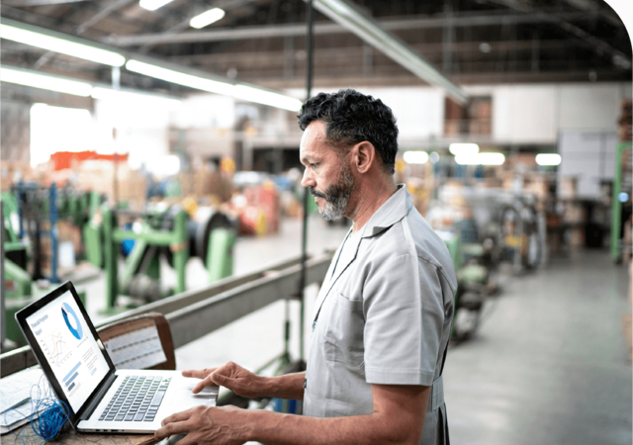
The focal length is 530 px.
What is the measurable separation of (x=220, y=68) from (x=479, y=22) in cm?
1091

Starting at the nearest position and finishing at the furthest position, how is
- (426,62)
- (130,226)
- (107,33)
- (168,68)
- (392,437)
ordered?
(392,437) < (168,68) < (426,62) < (130,226) < (107,33)

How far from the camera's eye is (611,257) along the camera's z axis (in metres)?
11.6

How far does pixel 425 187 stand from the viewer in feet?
46.2

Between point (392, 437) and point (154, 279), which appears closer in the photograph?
point (392, 437)

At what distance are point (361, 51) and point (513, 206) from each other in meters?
12.1

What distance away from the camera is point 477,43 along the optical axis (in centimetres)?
1730

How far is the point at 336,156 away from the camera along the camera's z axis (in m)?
1.36

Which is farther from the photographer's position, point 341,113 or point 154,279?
point 154,279

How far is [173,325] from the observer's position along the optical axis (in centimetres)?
234

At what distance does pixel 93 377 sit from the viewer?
1447mm

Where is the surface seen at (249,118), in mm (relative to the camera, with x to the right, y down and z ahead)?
(-2788, -4358, 22016)

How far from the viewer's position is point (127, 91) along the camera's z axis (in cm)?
545

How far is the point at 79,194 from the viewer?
880 cm

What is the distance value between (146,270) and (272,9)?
12899mm

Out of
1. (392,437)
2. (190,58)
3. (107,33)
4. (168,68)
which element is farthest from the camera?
(190,58)

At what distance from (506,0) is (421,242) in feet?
45.9

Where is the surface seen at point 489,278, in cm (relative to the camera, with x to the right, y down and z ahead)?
(264, 85, 806)

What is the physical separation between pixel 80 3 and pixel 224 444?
1540cm

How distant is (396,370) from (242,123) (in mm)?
21373

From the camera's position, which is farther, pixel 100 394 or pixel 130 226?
pixel 130 226

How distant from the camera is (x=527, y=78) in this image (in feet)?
56.6

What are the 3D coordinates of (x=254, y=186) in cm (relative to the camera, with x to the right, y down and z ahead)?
(-196, -114, 1669)
